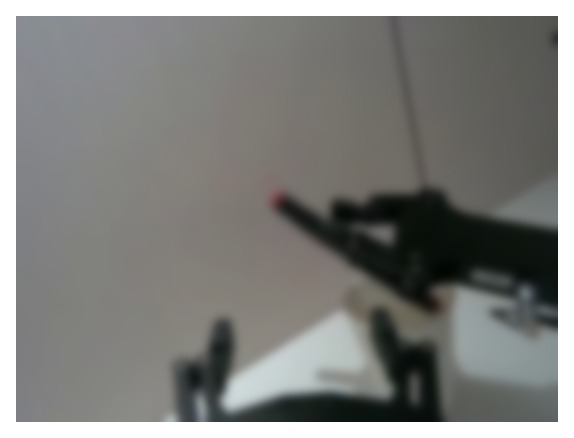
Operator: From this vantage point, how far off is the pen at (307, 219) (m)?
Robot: Approx. 0.23 m
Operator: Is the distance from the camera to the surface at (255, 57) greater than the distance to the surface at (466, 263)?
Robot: Yes
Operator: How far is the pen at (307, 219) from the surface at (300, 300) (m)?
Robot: Approx. 0.24 m
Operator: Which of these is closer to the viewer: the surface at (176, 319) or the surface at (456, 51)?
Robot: The surface at (176, 319)
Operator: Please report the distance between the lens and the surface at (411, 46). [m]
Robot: Approx. 0.46 m
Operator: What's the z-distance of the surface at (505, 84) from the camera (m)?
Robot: Approx. 0.57 m
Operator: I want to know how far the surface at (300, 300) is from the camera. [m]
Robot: Approx. 0.44 m
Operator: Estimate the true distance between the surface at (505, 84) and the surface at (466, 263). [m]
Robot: Approx. 0.53 m
